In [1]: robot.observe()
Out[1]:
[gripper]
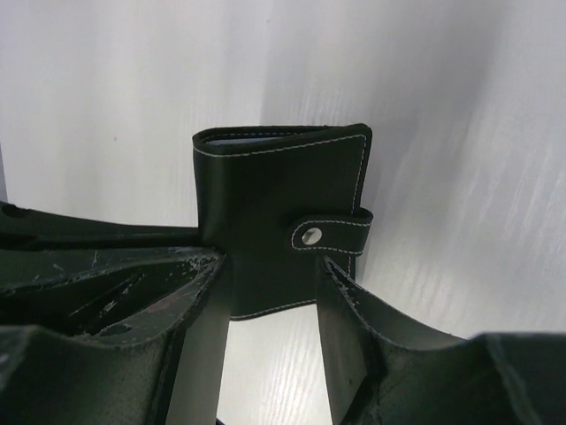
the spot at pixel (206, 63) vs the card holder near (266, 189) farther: the spot at pixel (206, 63)
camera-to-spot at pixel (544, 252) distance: 14.3 centimeters
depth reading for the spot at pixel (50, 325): 13.5 centimeters
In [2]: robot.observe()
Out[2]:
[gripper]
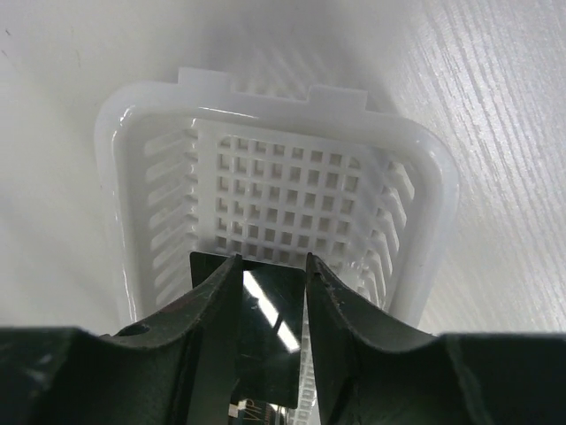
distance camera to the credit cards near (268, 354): 16.8 centimeters
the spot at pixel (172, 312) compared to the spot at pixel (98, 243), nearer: the spot at pixel (172, 312)
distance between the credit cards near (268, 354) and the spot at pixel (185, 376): 12.1 centimeters
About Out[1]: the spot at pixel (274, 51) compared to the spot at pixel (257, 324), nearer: the spot at pixel (274, 51)
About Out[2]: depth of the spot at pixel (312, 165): 13.4 centimeters
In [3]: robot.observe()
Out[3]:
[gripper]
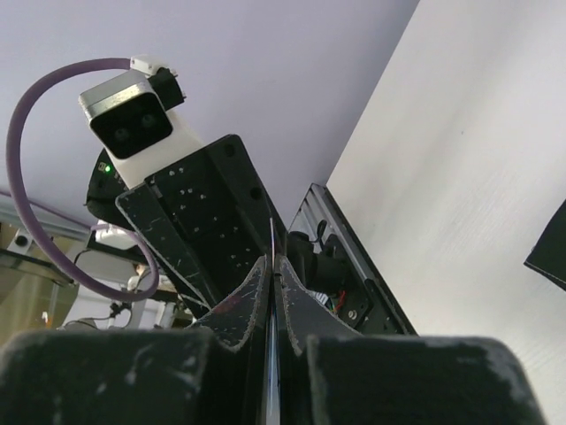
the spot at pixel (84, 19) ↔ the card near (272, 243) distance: 65.6 centimeters
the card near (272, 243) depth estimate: 20.2 centimeters
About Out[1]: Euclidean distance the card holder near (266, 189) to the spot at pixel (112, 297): 7.7 centimeters
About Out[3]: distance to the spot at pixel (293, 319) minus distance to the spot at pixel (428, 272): -33.9 centimeters
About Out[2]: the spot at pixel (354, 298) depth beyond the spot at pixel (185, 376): 4.1 centimeters
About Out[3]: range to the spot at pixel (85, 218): 79.9 centimeters
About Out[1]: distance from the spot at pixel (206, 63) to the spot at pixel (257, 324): 18.5 centimeters
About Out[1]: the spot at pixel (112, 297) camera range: 14.1 centimeters
